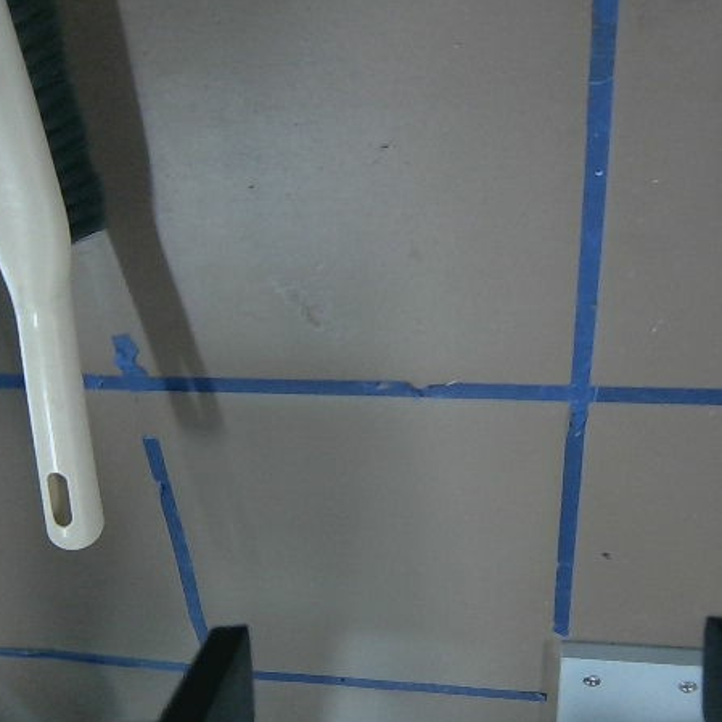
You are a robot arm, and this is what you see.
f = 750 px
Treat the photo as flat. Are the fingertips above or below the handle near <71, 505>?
below
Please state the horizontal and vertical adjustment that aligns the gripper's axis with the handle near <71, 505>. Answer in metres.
0.163 m to the left and 0.020 m down
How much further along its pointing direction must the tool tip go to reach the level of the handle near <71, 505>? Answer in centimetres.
roughly 16.5 cm
